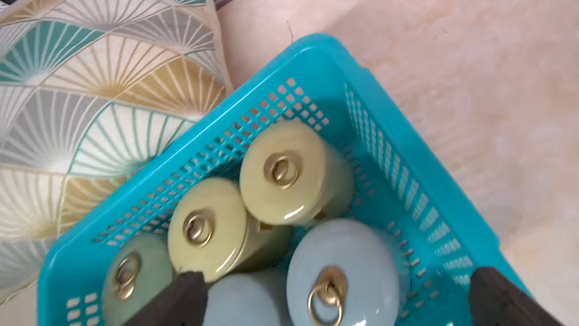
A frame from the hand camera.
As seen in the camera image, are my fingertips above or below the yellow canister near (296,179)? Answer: below
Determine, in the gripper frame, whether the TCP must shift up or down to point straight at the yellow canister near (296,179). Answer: down
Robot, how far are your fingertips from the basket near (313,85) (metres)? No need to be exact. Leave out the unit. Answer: 0.20
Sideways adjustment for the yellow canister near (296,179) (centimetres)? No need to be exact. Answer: 3 left
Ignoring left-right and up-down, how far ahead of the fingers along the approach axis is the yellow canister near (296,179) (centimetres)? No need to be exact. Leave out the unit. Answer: 12
